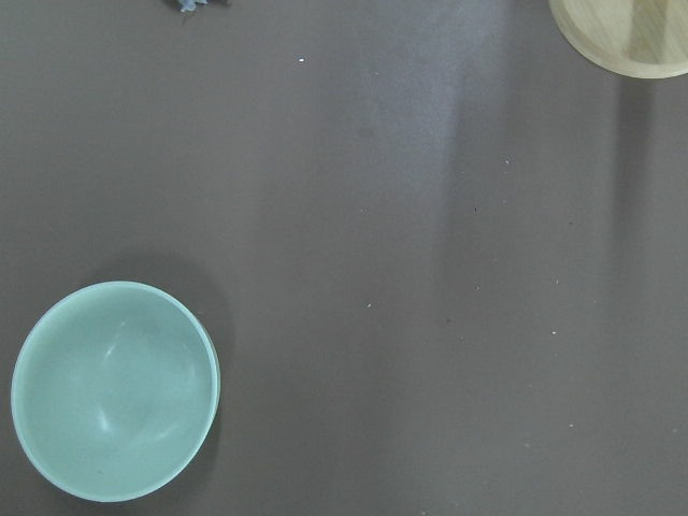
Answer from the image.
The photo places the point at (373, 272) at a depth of 14.7in.
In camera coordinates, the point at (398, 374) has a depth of 14.2in.
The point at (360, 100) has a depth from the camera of 15.5in.
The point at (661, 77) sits 14.9in from the camera.
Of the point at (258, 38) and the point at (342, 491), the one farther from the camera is the point at (258, 38).
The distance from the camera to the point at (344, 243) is 14.8in.
